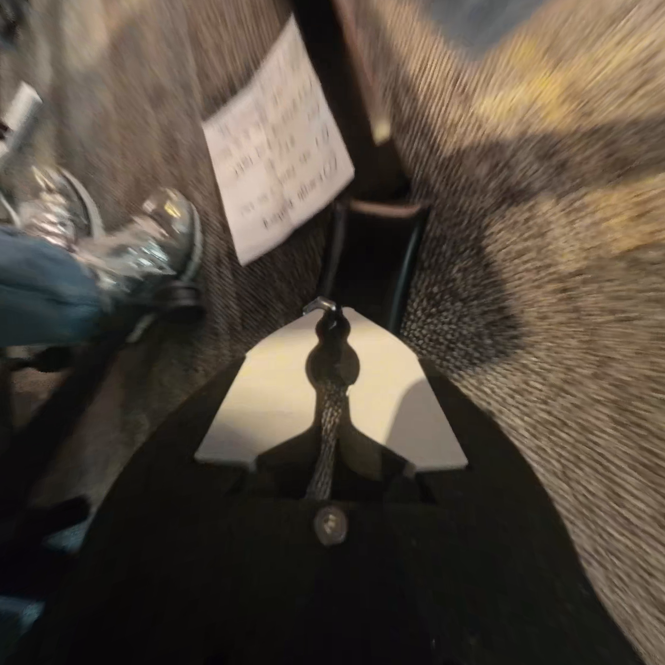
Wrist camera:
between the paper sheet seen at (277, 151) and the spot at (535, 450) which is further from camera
The paper sheet seen at (277, 151) is the farther one.

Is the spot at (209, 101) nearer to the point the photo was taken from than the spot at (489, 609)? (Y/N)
N

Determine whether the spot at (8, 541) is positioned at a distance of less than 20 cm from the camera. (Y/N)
N

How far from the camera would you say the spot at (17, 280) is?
Maybe 25.9 cm.

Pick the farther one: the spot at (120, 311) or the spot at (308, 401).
The more distant is the spot at (120, 311).

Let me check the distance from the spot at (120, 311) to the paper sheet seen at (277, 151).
31.7 cm

